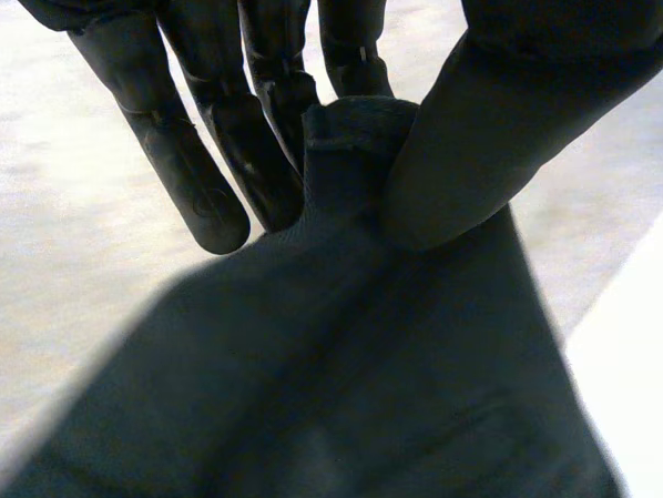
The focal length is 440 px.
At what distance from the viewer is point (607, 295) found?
0.713m

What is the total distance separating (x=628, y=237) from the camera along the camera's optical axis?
0.765 meters

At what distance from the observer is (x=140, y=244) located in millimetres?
632

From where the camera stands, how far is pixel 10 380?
574 mm

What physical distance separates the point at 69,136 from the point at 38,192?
9.3cm

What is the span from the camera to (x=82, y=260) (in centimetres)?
61.6

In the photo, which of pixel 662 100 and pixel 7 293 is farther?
pixel 662 100

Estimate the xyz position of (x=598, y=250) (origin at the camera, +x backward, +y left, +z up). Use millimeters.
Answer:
(-750, -466, -2)

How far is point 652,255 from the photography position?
27.70 inches

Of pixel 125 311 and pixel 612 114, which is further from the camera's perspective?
pixel 612 114

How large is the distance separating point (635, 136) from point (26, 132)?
1.043 metres

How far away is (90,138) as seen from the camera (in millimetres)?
648

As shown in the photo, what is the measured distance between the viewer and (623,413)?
1.642 feet

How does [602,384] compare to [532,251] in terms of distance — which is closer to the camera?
[602,384]

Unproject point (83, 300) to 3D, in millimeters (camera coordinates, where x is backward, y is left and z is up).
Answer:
(-606, 344, -71)

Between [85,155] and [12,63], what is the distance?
0.568 feet

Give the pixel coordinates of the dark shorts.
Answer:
(346, 420)

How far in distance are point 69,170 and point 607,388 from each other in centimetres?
79.7
